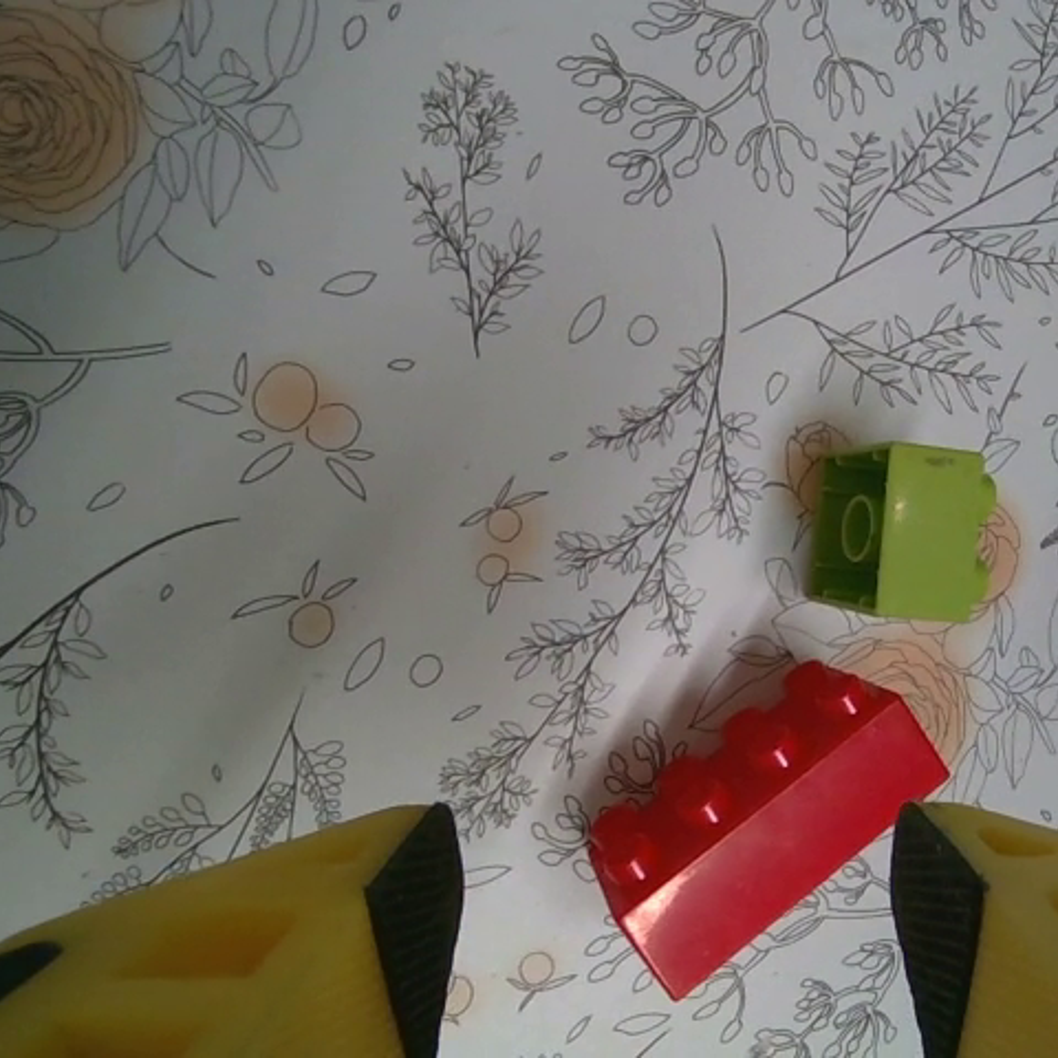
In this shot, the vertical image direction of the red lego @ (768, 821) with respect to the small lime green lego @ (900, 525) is down.
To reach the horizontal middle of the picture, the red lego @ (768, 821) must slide left.
